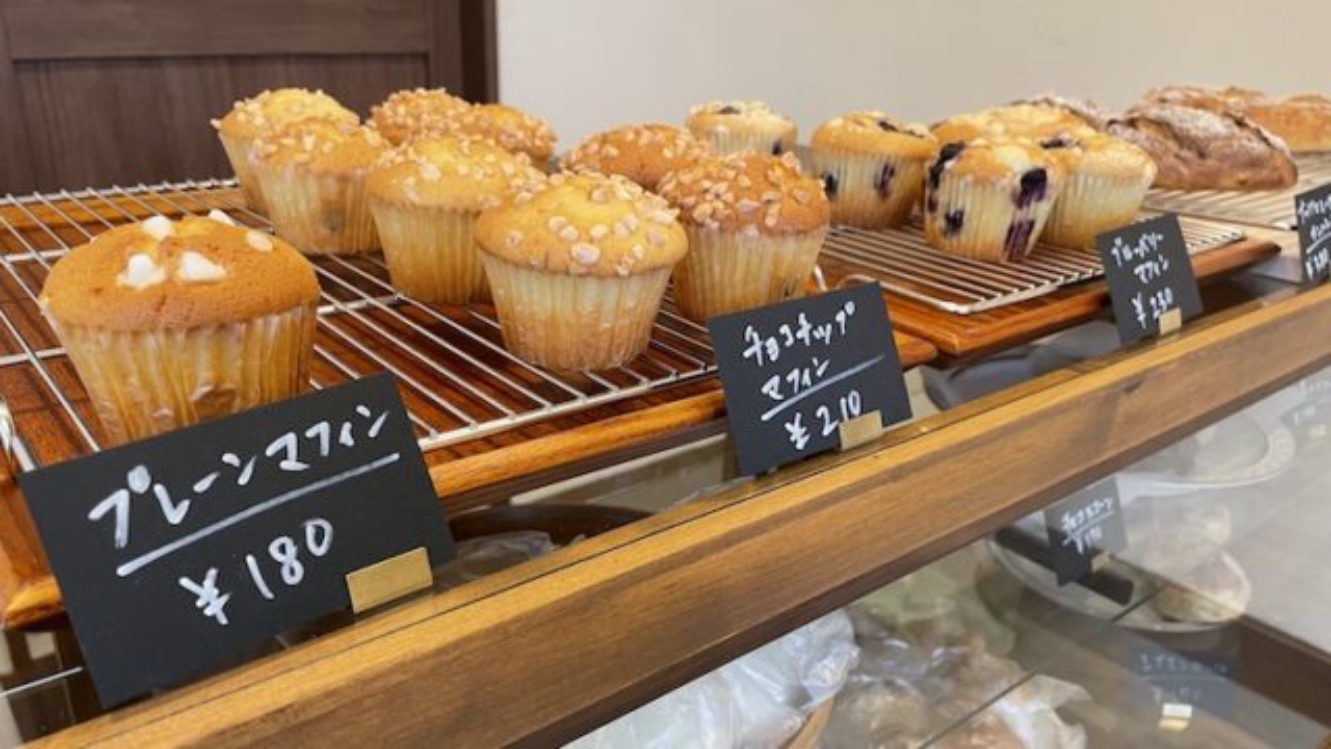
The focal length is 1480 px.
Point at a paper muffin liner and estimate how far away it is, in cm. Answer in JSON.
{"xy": [190, 371], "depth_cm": 42.8}
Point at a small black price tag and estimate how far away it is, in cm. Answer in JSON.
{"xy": [231, 529], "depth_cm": 34.9}
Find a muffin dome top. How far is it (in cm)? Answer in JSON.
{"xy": [177, 277], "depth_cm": 42.3}
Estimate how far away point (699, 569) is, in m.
0.412
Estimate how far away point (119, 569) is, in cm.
33.5
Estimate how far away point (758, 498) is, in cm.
43.2
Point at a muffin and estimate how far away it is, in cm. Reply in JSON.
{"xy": [184, 321], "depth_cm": 41.9}
